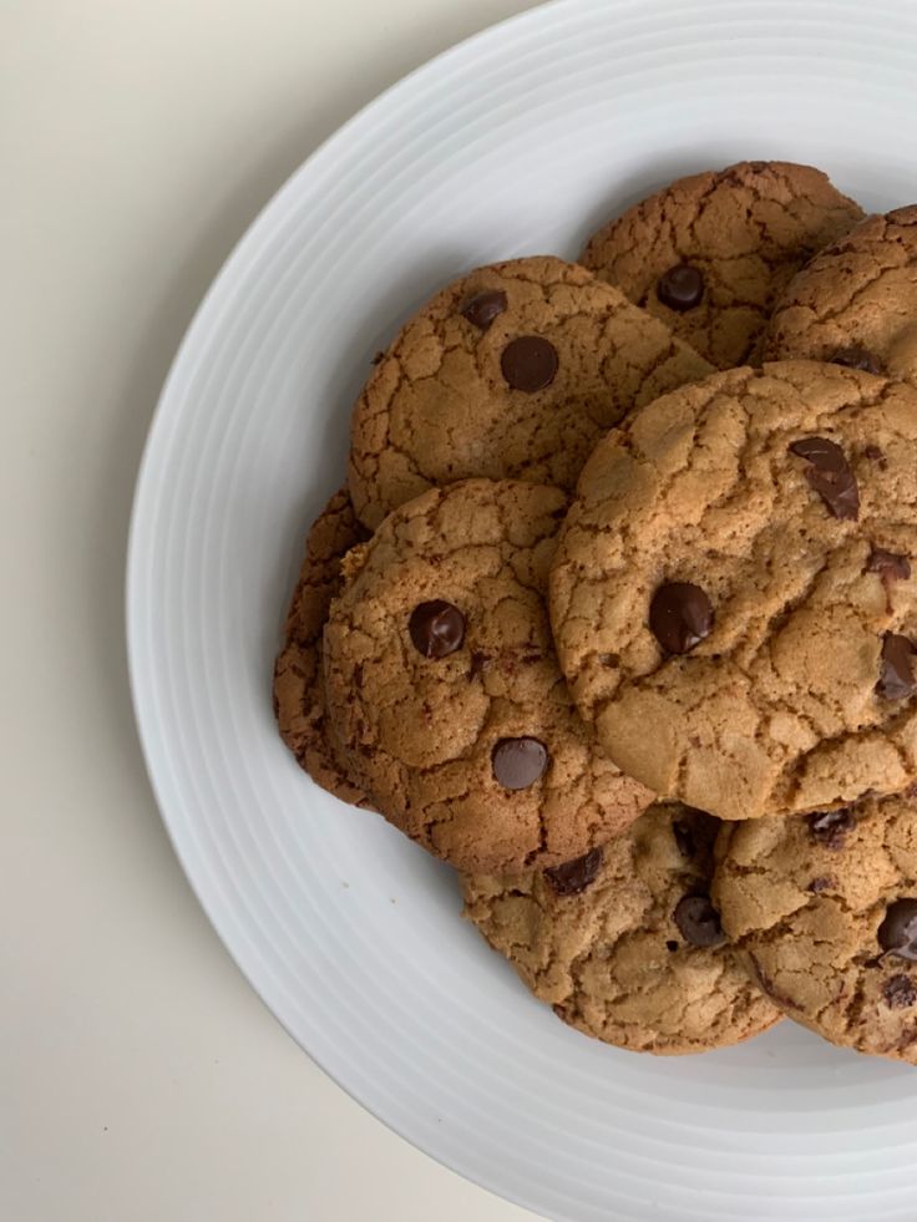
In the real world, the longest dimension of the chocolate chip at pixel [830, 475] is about 1.7 cm.
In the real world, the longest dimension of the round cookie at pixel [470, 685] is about 7.5 cm.
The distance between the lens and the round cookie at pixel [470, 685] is 29.4 cm.
